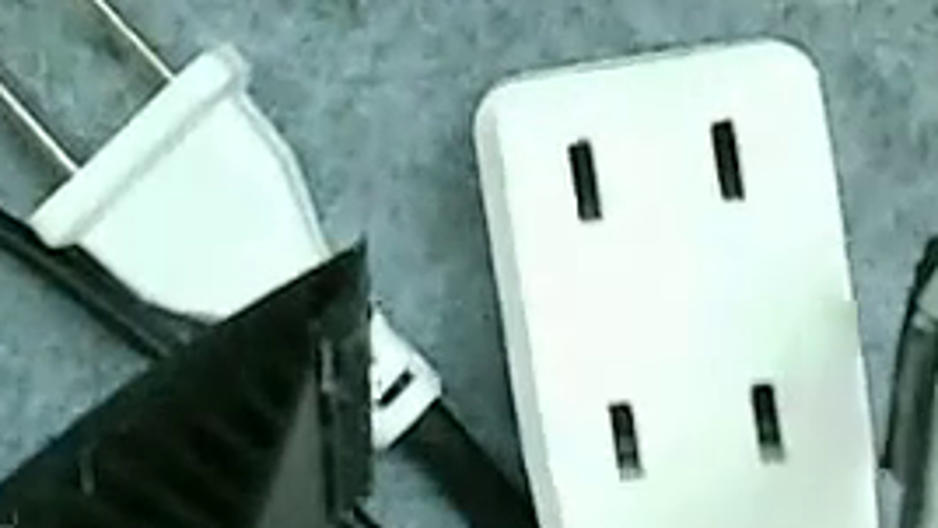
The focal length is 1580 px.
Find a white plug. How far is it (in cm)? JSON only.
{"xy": [663, 183], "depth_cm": 13.2}
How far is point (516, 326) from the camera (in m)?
0.134
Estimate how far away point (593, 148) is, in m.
0.133
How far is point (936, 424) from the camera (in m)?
0.105
